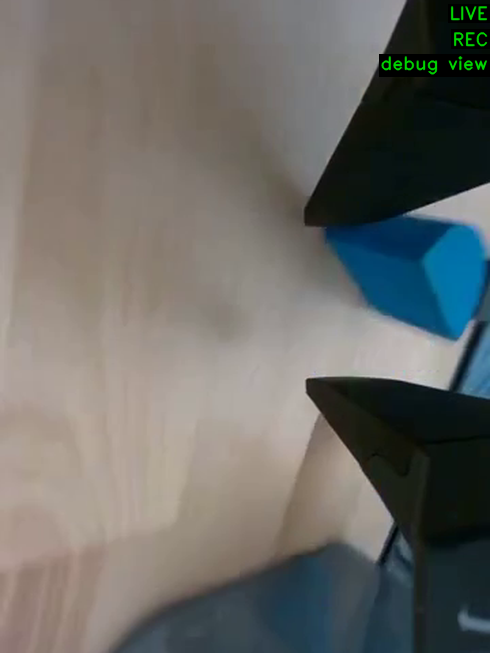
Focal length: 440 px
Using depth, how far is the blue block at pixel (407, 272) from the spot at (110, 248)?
About 6.6 cm
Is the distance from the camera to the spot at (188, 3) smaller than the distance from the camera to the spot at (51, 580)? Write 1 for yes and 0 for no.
1
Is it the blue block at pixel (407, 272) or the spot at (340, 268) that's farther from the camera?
The spot at (340, 268)
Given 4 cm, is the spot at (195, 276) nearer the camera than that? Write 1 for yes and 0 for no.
0
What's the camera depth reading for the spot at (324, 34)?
About 9.3 cm
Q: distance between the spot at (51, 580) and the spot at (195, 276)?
About 7.6 cm
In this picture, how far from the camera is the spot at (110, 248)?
About 8.0 cm
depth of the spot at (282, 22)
About 8.6 cm
